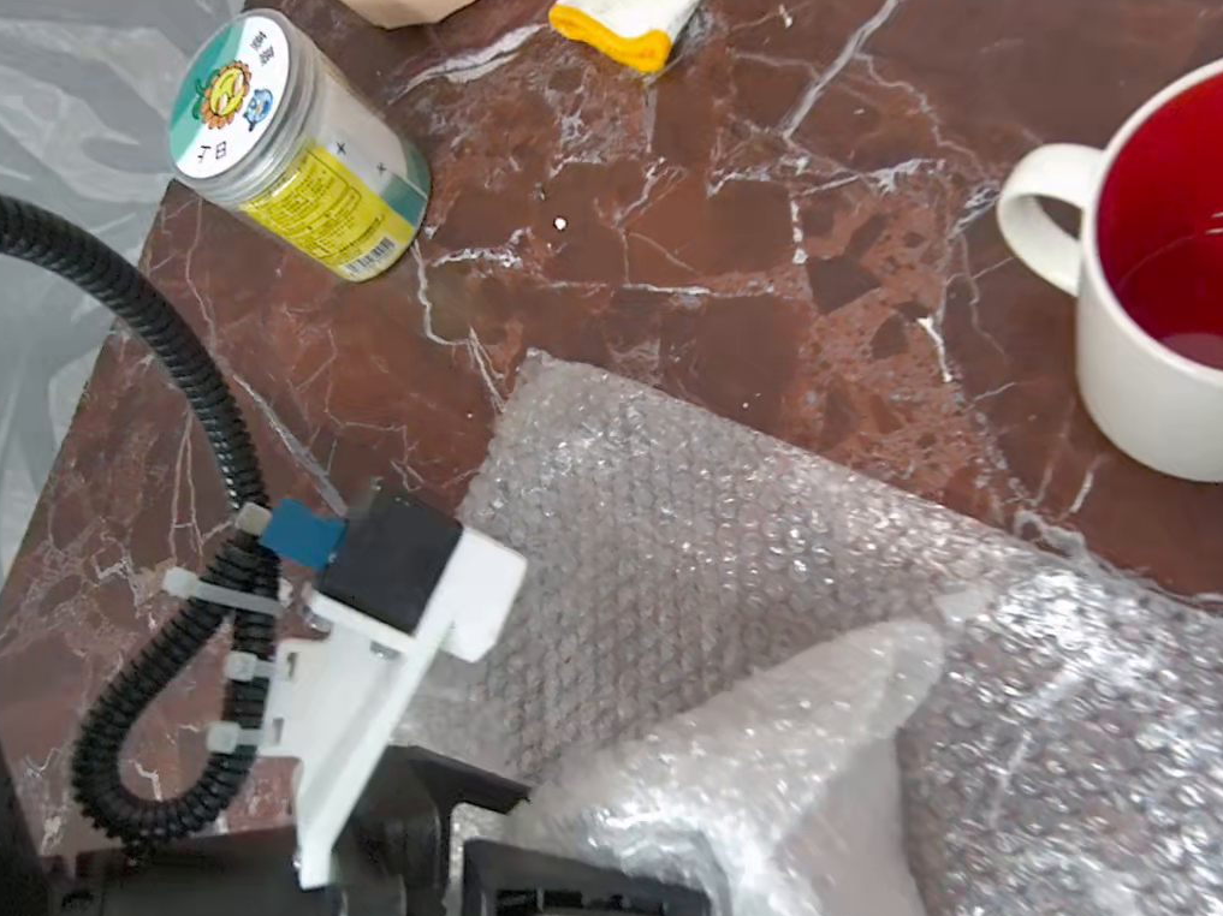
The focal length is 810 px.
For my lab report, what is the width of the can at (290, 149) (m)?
0.075 m.
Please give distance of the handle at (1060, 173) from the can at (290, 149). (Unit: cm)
31.7 cm.
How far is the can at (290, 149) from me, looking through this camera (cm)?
35.6 cm.
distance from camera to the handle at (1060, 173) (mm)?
231 mm.
